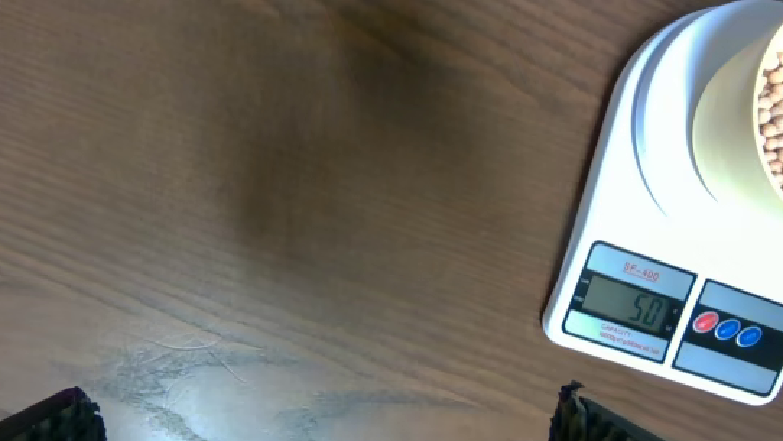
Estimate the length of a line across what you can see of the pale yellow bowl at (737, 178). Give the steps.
Actual size ≈ 8.0 cm
Edges: (739, 52), (739, 211)
Apparent size = 211 − 52 = 159 px
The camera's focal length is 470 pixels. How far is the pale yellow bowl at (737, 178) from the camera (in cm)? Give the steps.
Depth = focal length × actual size ÷ apparent size = 470 × 8.0 ÷ 159 = 23.6 cm
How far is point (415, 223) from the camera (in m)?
0.270
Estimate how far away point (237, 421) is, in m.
0.257
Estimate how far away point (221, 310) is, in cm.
25.7
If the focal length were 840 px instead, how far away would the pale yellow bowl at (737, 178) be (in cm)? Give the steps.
Depth = focal length × actual size ÷ apparent size = 840 × 8.0 ÷ 159 = 42.3 cm
